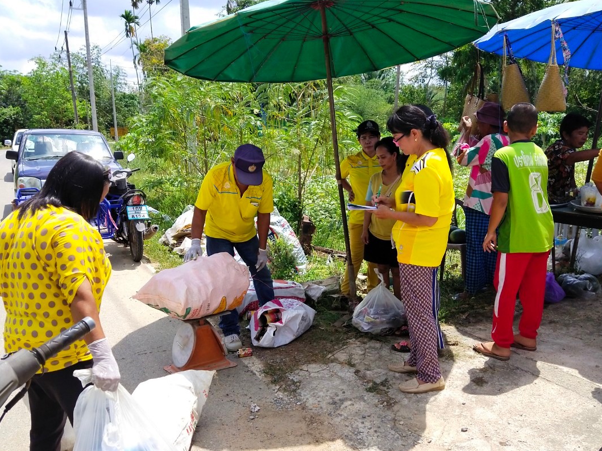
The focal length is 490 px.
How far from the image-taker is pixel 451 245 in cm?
512

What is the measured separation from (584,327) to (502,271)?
4.49ft

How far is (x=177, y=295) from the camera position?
346 cm

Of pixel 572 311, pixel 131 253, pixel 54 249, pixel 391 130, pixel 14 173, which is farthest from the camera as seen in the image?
pixel 14 173

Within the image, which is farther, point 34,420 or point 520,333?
point 520,333

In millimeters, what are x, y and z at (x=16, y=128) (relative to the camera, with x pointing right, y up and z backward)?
(-25648, 8733, -44720)

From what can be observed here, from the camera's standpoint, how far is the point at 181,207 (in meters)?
9.36

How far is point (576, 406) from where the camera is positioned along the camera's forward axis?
319cm

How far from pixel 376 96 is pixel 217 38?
35230 mm

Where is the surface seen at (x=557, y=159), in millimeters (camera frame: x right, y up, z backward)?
(2642, 681, -5126)

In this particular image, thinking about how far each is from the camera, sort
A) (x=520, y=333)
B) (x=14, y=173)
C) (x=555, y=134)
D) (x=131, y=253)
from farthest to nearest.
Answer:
(x=555, y=134)
(x=14, y=173)
(x=131, y=253)
(x=520, y=333)

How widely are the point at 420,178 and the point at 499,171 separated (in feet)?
2.96

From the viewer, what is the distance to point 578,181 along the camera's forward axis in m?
12.9

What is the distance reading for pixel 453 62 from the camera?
2428 cm

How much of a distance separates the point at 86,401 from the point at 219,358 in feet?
6.56

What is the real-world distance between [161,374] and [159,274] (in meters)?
0.81

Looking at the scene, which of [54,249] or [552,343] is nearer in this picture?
[54,249]

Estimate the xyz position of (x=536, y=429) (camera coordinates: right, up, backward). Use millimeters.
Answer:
(1418, -1228, -2966)

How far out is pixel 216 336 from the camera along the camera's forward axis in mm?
3923

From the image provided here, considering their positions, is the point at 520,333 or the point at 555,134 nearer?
the point at 520,333

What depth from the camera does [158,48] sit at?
3696 cm

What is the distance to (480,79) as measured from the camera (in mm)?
5142

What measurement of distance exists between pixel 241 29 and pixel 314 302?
2601 millimetres
